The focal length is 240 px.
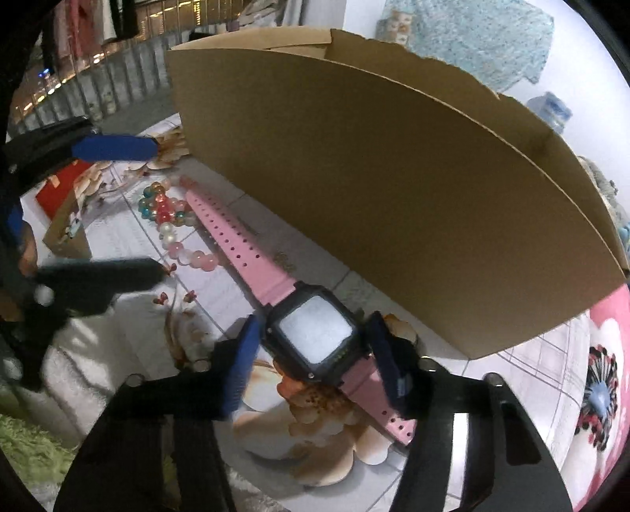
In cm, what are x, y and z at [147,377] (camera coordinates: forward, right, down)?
(10.2, -9.4, 6.6)

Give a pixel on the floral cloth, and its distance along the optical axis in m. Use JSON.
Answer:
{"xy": [315, 452], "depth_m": 0.093}

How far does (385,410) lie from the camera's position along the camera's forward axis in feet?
0.33

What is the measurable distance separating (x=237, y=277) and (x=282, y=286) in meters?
0.03

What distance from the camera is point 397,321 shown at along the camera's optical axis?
134 millimetres

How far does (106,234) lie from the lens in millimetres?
148

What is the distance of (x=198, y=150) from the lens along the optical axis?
185 mm

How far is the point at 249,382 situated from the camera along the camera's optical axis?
110 millimetres

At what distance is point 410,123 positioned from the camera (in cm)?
6.1

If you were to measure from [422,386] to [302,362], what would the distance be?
56 millimetres

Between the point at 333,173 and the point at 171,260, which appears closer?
the point at 333,173

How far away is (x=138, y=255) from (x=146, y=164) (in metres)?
0.12

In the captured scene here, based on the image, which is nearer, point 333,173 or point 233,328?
point 333,173

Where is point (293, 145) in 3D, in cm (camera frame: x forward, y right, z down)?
(10.4, -0.9, -5.4)

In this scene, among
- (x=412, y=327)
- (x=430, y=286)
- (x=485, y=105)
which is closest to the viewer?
(x=430, y=286)

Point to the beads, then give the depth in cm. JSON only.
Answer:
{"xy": [173, 220], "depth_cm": 15.2}

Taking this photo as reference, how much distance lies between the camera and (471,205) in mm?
65

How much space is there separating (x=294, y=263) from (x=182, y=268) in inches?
2.90

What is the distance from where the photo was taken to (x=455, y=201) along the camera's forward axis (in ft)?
0.23
